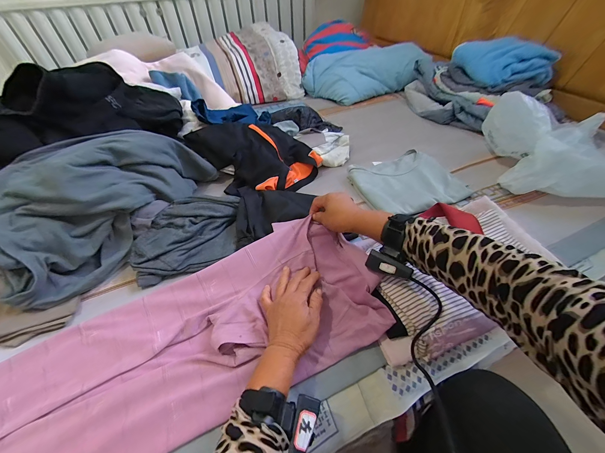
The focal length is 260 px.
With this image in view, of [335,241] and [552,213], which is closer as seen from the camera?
[335,241]

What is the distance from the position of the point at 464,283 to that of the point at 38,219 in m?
0.721

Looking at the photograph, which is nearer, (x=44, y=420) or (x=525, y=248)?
(x=44, y=420)

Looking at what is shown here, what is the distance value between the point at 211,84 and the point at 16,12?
3.630ft

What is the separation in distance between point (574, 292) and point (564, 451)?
0.865 feet

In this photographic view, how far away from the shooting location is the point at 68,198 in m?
0.480

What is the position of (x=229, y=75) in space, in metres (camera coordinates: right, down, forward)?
(-0.312, -0.646, 1.098)

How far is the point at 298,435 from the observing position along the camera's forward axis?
0.989 ft

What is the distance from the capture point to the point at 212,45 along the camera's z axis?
121.7cm

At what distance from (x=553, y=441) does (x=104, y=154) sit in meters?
0.874

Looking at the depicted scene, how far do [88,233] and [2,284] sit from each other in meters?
0.145

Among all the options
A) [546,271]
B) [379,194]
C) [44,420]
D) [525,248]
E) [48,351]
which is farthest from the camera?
[379,194]

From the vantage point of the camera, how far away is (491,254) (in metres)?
0.297

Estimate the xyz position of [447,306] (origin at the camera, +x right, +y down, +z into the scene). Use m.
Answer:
(0.224, 0.124, 0.396)

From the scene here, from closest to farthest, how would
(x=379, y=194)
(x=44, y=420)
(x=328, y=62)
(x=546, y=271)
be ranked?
(x=546, y=271) < (x=44, y=420) < (x=379, y=194) < (x=328, y=62)

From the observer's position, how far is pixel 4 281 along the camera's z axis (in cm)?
44.7

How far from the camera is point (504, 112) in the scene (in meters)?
0.620

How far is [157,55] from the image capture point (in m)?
1.119

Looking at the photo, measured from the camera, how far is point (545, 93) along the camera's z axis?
772mm

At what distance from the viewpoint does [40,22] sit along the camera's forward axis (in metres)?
1.266

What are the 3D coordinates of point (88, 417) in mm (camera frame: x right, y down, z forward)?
(-294, 261, 352)

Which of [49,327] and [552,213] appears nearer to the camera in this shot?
[49,327]

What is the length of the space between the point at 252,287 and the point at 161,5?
1722mm
